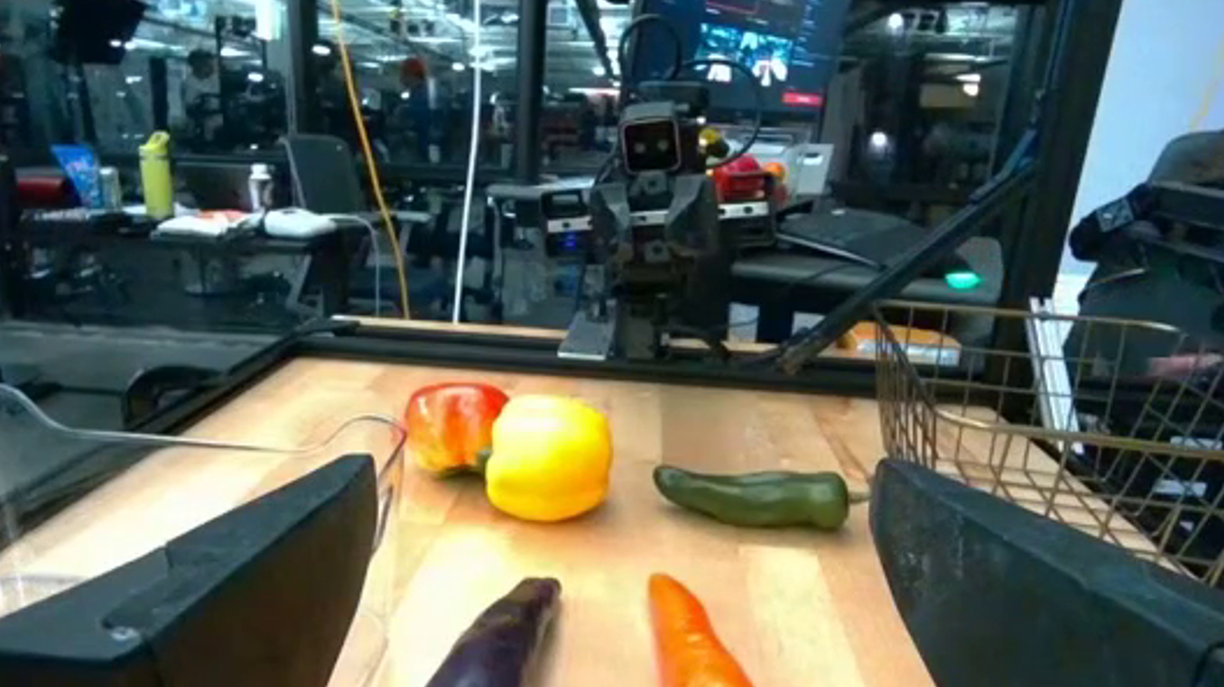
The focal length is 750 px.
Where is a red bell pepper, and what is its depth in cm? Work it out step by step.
Pixel: (451, 407)
Endpoints: (456, 384), (456, 472)
Size in the image = 472 − 384 = 88 px
Real size ≈ 6.1 cm
Depth = focal length × real size ÷ size in the image = 750 × 6.1 ÷ 88 = 52.0 cm
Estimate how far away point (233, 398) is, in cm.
67.2
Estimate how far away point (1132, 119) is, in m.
2.926
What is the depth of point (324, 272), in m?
2.361
